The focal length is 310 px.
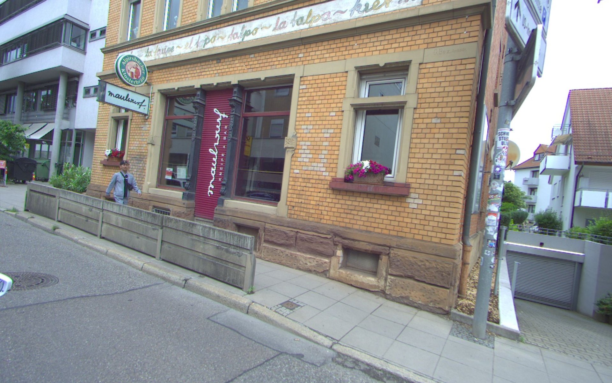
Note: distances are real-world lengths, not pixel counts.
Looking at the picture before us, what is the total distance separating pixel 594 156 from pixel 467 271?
73.9 feet

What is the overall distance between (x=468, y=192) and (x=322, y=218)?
259 cm

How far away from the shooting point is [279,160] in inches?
483

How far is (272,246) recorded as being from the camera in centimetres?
639

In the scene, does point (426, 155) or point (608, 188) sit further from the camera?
point (608, 188)

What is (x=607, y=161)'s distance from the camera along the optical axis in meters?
19.9

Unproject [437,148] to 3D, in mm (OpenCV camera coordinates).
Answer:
(2040, -771, 4928)

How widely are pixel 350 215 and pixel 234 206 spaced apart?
110 inches

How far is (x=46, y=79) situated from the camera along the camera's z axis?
22.7 meters

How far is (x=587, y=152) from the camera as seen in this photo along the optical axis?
21.0 meters

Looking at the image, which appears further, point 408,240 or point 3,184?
point 3,184

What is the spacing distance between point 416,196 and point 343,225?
137 cm

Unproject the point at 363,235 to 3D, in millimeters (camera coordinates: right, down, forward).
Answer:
(962, 588, 5409)

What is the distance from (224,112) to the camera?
7.71 m

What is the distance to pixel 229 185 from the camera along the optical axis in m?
7.32

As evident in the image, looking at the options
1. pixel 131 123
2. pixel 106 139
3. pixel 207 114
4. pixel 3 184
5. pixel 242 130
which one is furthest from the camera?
pixel 3 184

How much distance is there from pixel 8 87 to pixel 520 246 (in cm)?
3916

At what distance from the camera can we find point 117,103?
27.1ft

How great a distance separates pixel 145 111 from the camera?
890 cm

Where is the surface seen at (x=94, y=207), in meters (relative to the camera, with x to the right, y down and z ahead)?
(-4.68, 0.16, 6.91)

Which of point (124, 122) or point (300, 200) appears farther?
point (124, 122)

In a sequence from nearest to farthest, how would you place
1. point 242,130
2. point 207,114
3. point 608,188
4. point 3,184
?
point 242,130 < point 207,114 < point 3,184 < point 608,188

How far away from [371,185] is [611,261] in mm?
13286
